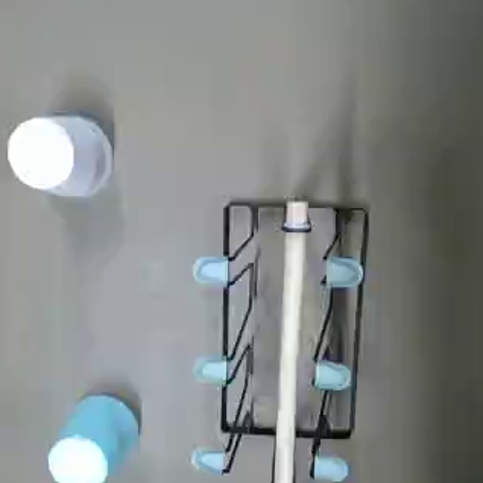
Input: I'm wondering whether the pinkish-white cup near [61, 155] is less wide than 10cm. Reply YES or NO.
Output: YES
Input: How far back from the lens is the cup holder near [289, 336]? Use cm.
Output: It's about 39.9cm away.
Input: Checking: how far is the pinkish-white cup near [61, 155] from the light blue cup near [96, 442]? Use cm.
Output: I'd say 25.1cm.
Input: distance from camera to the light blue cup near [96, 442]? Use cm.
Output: Looks like 52.9cm.
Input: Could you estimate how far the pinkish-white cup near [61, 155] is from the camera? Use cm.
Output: Maybe 48.5cm.
